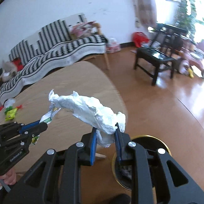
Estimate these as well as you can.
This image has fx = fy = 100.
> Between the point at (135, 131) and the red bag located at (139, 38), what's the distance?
approx 1885 millimetres
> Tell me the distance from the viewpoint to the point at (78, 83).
380 millimetres or so.
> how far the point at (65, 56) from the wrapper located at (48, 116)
approx 912 millimetres
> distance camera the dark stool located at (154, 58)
Roughly 770 millimetres from the viewpoint.
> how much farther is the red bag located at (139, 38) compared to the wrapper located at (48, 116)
Estimated 1410 millimetres.
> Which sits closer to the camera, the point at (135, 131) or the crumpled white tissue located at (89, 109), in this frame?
The crumpled white tissue located at (89, 109) is the nearer one.
